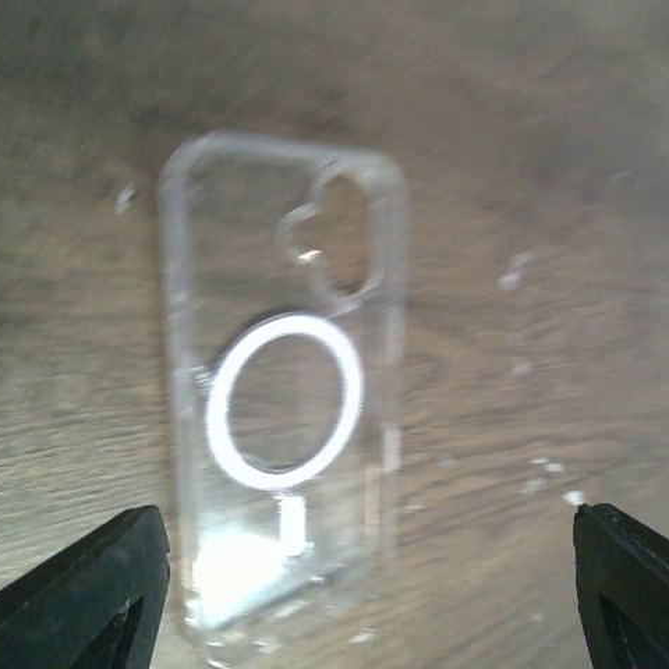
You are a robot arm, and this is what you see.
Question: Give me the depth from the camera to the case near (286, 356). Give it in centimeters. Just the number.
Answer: 17.1

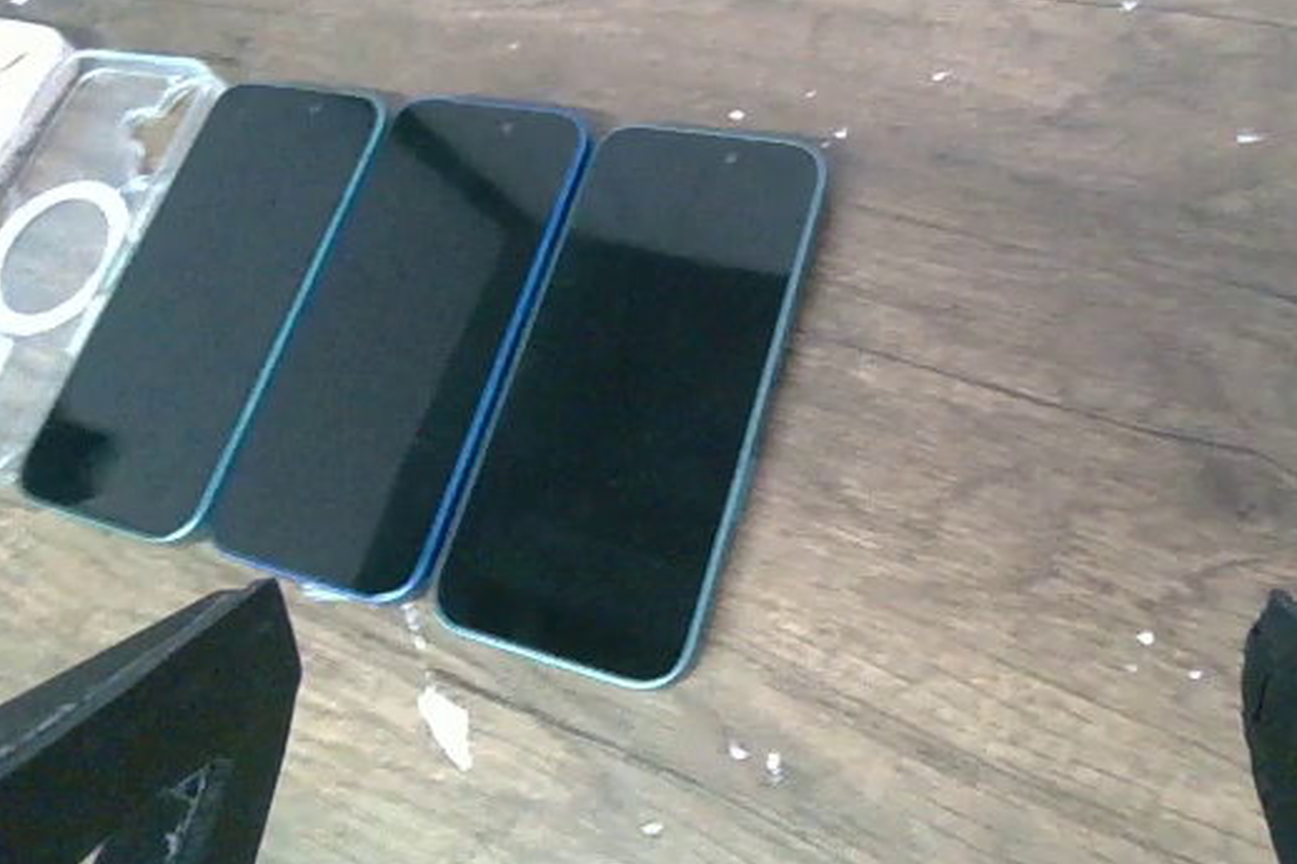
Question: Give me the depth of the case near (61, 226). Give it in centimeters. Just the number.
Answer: 33.1

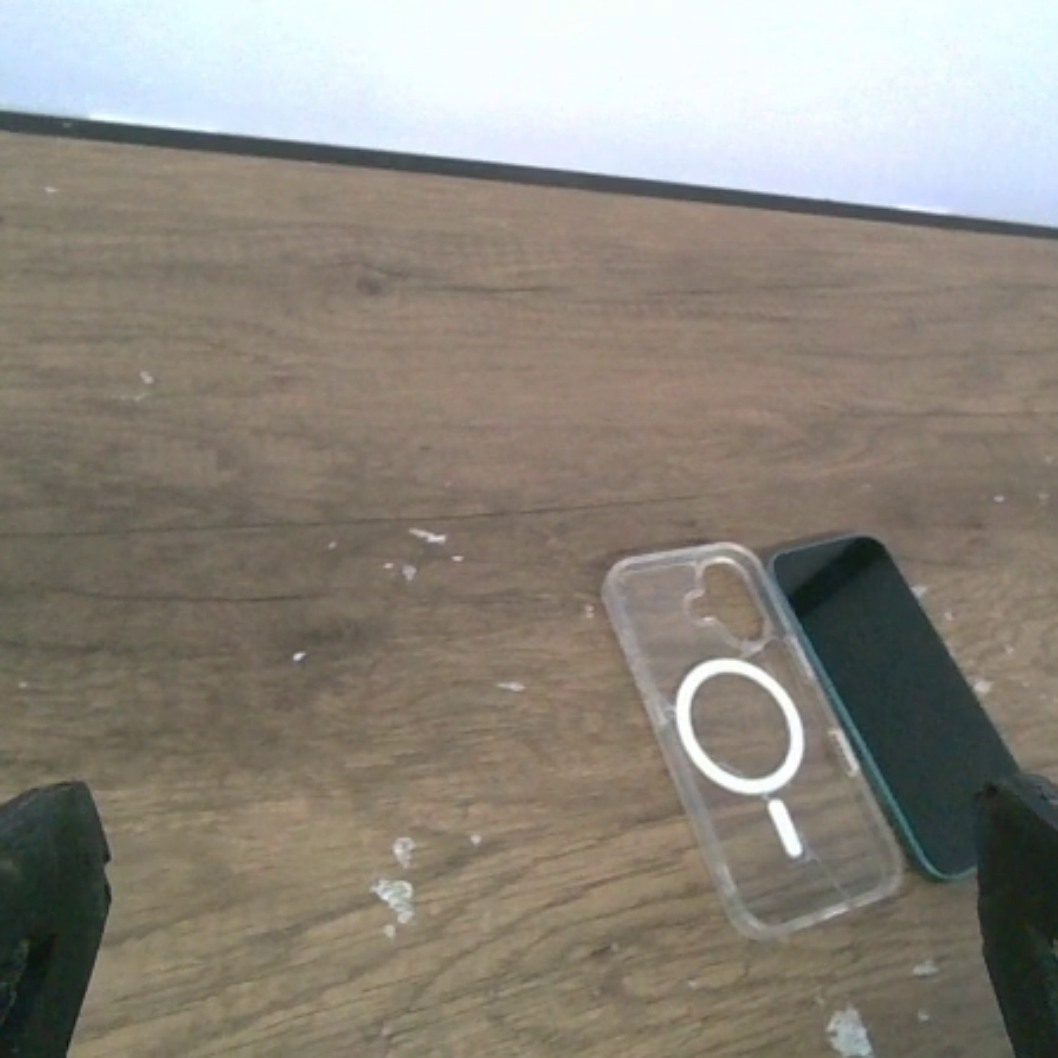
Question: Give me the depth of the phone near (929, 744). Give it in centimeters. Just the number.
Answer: 38.2

